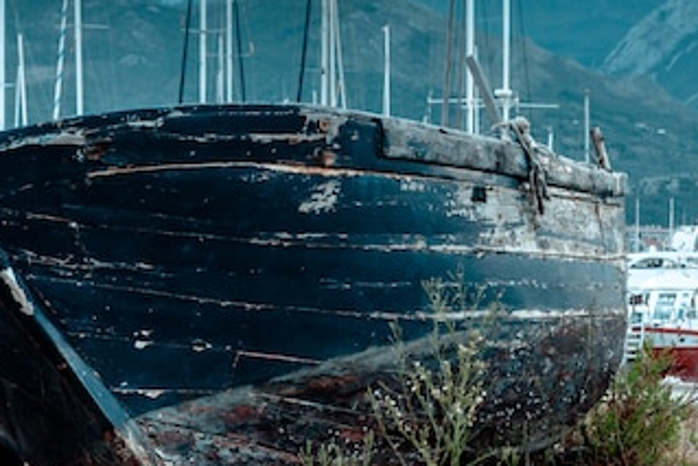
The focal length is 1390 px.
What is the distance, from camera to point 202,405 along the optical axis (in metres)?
5.14

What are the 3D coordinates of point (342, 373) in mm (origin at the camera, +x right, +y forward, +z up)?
(-23, 5326, -529)

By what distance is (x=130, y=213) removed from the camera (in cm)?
504

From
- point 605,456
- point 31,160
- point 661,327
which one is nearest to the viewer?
point 31,160

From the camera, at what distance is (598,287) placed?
7.35 m

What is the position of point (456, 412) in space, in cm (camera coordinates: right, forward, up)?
(32, 414, -53)

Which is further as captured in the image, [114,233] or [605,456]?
[605,456]

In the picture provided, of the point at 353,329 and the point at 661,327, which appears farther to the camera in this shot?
the point at 661,327

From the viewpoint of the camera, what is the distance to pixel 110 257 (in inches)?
199

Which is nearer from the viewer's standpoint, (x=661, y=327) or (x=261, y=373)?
(x=261, y=373)

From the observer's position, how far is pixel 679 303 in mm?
38189

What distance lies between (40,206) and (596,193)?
358 centimetres

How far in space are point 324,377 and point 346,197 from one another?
2.23 feet

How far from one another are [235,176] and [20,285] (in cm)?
83

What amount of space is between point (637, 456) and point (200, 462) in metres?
3.16

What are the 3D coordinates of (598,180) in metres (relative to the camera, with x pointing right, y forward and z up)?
(1.38, 7.62, 0.29)

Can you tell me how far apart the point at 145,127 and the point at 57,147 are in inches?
12.1

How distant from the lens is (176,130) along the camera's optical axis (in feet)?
16.5

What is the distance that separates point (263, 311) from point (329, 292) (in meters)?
0.26

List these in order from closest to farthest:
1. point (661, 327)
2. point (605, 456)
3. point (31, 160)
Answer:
point (31, 160)
point (605, 456)
point (661, 327)

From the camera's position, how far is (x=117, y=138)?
5005 millimetres

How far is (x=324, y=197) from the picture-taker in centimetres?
521

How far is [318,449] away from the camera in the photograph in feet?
17.6
